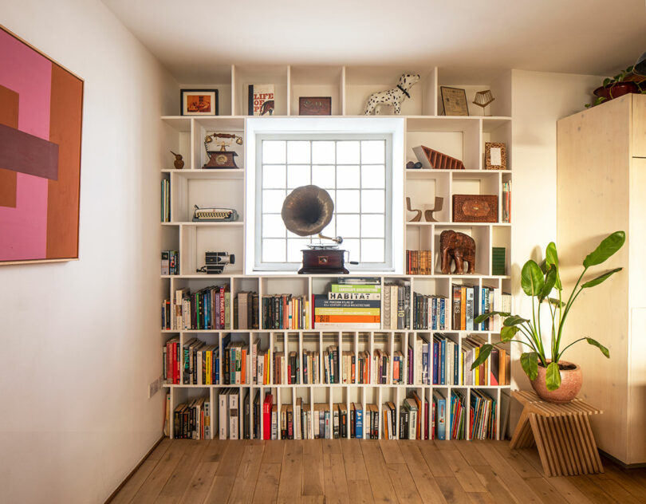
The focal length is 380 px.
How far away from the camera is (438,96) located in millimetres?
2920

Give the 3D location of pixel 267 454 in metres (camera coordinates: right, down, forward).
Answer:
(-0.37, 1.37, 2.56)

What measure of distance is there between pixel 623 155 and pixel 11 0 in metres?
3.15

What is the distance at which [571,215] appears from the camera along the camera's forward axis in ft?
8.93

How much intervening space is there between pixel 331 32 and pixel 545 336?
8.61 feet

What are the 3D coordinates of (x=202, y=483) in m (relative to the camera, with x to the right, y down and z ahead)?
(-0.71, 1.36, 2.23)

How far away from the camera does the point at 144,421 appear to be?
2502mm

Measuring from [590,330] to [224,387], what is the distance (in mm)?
2661

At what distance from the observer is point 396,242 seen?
300cm

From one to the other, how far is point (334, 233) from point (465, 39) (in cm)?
164

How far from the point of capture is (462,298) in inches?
109

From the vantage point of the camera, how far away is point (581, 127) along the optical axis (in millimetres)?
2643

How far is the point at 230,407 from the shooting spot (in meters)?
2.78

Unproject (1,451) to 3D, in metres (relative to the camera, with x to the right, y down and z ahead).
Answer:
(-1.16, 0.72, 1.37)

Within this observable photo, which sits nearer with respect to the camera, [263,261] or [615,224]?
[615,224]

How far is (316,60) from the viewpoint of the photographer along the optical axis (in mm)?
2662

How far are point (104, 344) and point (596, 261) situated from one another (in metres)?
2.87

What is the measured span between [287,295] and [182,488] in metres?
1.35

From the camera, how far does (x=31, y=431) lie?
4.97 feet

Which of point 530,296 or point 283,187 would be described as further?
point 283,187
